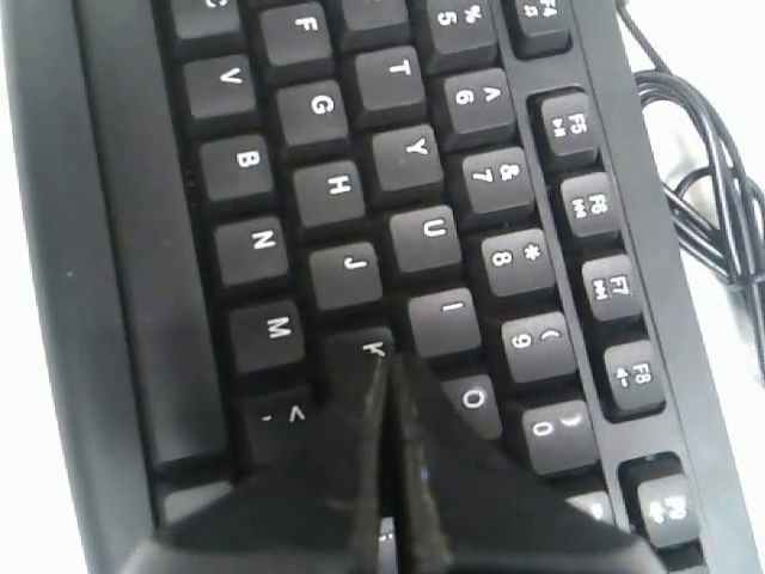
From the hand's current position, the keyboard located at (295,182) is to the left.
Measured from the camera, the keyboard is 0.132 m away.
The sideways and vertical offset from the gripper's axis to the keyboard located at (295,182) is 0.020 m left and 0.044 m up.
